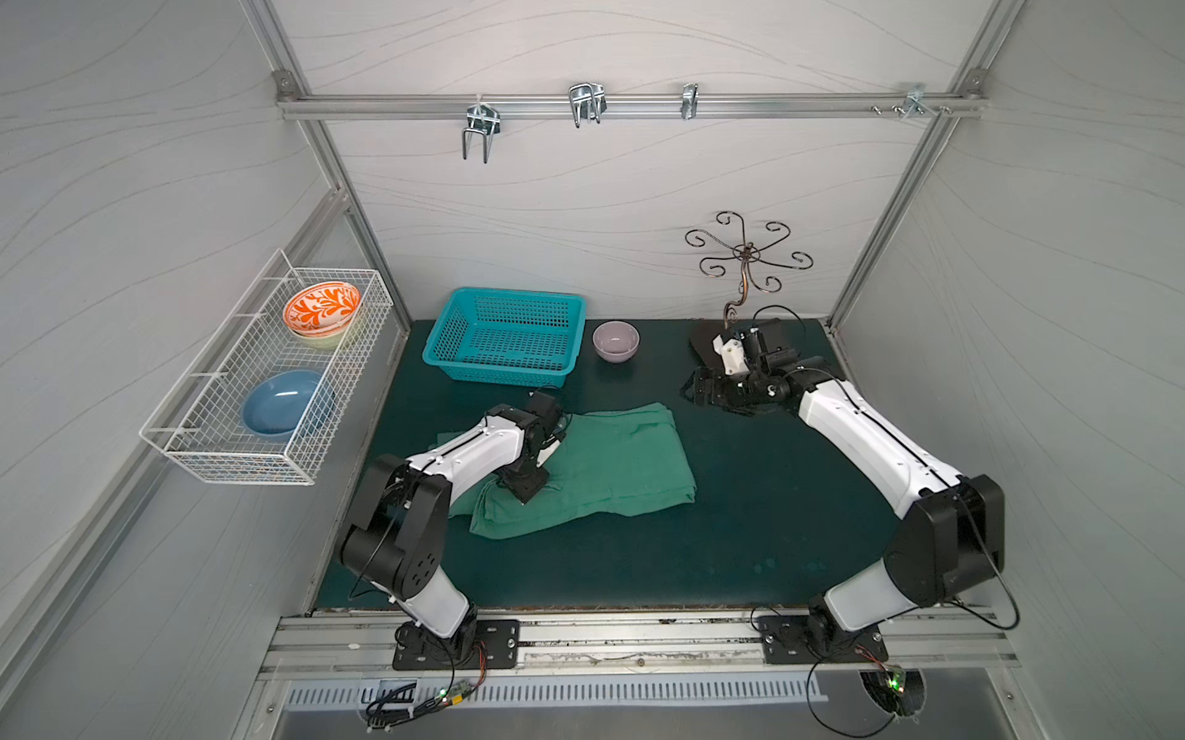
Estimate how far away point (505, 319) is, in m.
1.203
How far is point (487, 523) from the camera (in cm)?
83.8
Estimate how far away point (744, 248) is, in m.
0.915
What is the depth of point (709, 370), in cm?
76.4
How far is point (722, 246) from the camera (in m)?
0.937
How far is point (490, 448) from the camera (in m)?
0.589
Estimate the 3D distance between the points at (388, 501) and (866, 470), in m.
0.542
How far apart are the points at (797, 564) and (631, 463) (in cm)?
35.4
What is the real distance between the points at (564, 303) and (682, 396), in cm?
46.6
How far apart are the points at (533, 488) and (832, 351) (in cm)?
85.5
